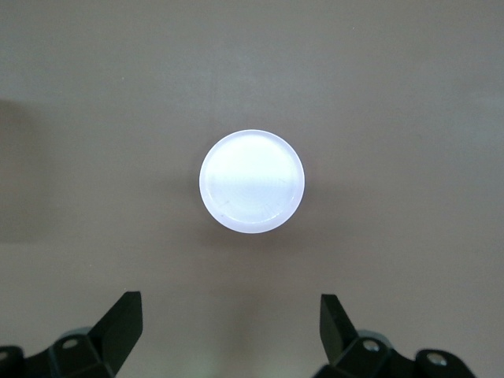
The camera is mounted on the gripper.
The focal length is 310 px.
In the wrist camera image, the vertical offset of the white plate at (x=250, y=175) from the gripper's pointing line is 0.042 metres up.
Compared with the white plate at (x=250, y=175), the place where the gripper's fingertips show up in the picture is lower.
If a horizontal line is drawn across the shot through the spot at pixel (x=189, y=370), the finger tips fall above it.
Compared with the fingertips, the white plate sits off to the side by 0.009 metres to the right.
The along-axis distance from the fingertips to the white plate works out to 0.386 metres.
